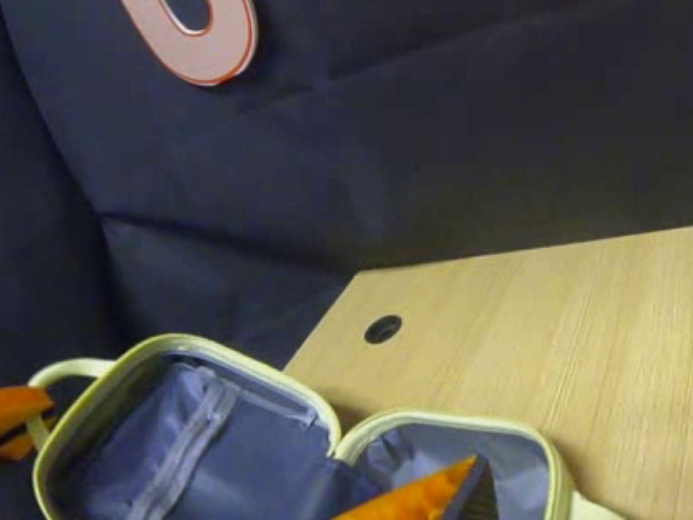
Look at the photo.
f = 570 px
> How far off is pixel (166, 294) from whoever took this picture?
Its depth is about 839 millimeters.
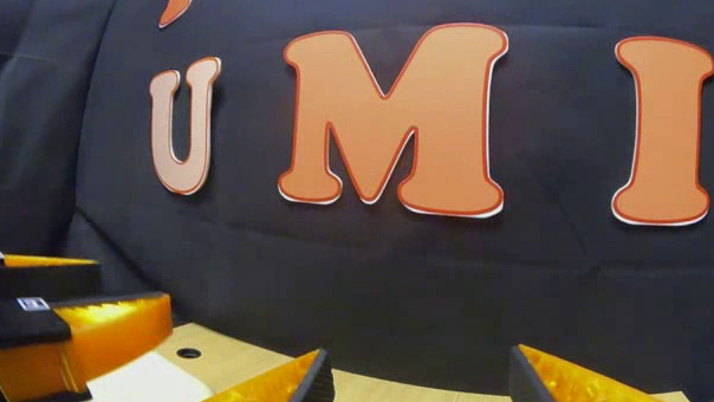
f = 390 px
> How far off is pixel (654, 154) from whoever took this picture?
Its depth is about 369 millimeters.
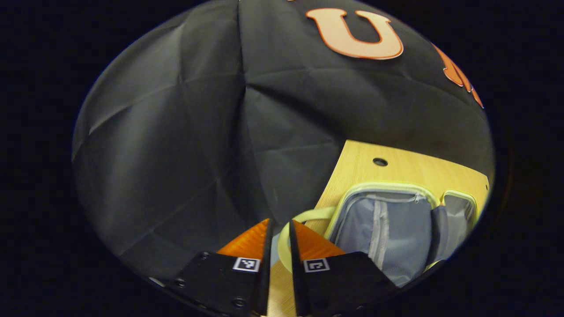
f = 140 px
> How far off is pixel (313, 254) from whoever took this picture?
Its depth is about 75 millimeters.
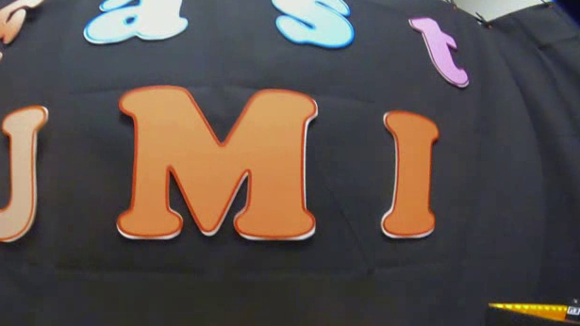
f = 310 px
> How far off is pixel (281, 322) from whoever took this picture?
Its depth is about 556 millimeters.
